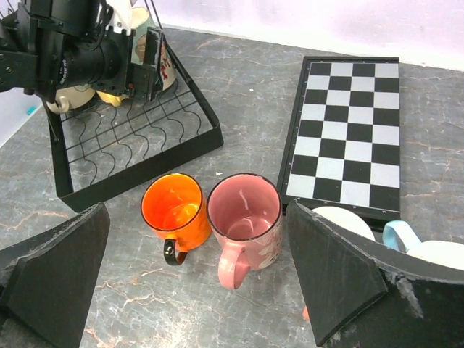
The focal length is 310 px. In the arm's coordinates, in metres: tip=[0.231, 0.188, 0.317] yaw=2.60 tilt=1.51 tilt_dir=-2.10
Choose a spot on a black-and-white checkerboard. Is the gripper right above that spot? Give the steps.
Black-and-white checkerboard: at (341, 159)
Going straight down, the gripper lands at: (254, 325)
Offset right in the picture ~ 0.148 m
Offset up in the picture ~ 0.207 m
Picture right, in the arm's axes = (cos(yaw), sin(yaw)) = (cos(2.60), sin(2.60)) = (-0.857, 0.516)
Picture up, in the arm's axes = (-sin(yaw), cos(yaw)) = (-0.516, -0.857)
Move = offset right * picture right + offset up * picture up = 0.148 * (-0.857, 0.516) + 0.207 * (-0.516, -0.857) = (-0.234, -0.101) m
Target = tip + move = (0.231, 0.188) + (-0.234, -0.101) = (-0.003, 0.087) m
Length of the move = sqrt((-0.234)**2 + (-0.101)**2) = 0.255 m
Lined up (within 0.02 m)? 0.255 >= 0.02, so no
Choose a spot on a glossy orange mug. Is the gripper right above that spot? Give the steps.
Glossy orange mug: at (175, 215)
Going straight down, the gripper lands at: (254, 325)
Offset right in the picture ~ -0.109 m
Offset up in the picture ~ 0.161 m
Picture right, in the arm's axes = (cos(yaw), sin(yaw)) = (cos(2.60), sin(2.60)) = (-0.857, 0.516)
Picture up, in the arm's axes = (-sin(yaw), cos(yaw)) = (-0.516, -0.857)
Move = offset right * picture right + offset up * picture up = -0.109 * (-0.857, 0.516) + 0.161 * (-0.516, -0.857) = (0.010, -0.194) m
Target = tip + move = (0.231, 0.188) + (0.010, -0.194) = (0.241, -0.006) m
Length of the move = sqrt(0.010**2 + (-0.194)**2) = 0.194 m
Lined up (within 0.02 m)? 0.194 >= 0.02, so no
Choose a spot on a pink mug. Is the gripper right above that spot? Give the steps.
Pink mug: at (245, 212)
Going straight down, the gripper lands at: (254, 325)
Offset right in the picture ~ 0.004 m
Offset up in the picture ~ 0.143 m
Picture right, in the arm's axes = (cos(yaw), sin(yaw)) = (cos(2.60), sin(2.60)) = (-0.857, 0.516)
Picture up, in the arm's axes = (-sin(yaw), cos(yaw)) = (-0.516, -0.857)
Move = offset right * picture right + offset up * picture up = 0.004 * (-0.857, 0.516) + 0.143 * (-0.516, -0.857) = (-0.077, -0.120) m
Target = tip + move = (0.231, 0.188) + (-0.077, -0.120) = (0.154, 0.068) m
Length of the move = sqrt((-0.077)**2 + (-0.120)**2) = 0.143 m
Lined up (within 0.02 m)? 0.143 >= 0.02, so no
